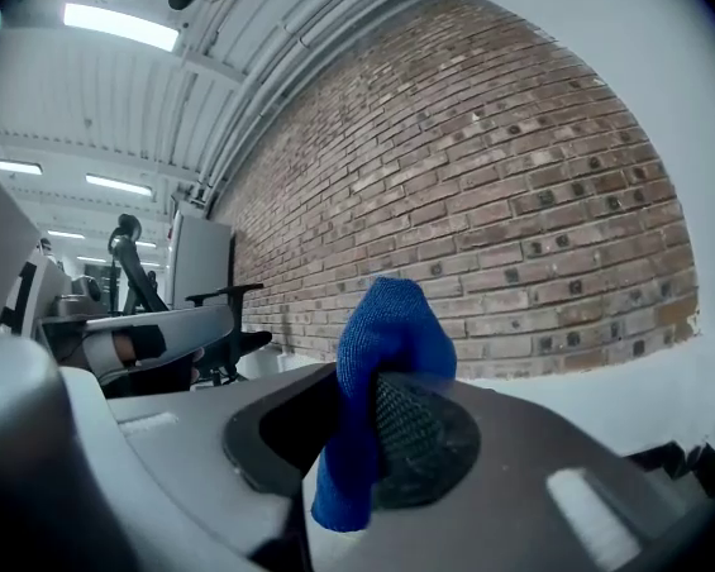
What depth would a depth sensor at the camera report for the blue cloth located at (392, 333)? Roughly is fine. It's 4 in away.
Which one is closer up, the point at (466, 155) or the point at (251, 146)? The point at (466, 155) is nearer.
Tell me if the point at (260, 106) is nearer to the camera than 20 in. no
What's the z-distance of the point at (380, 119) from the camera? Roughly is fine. Approximately 25 in.
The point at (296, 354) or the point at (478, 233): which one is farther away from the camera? The point at (296, 354), by depth.
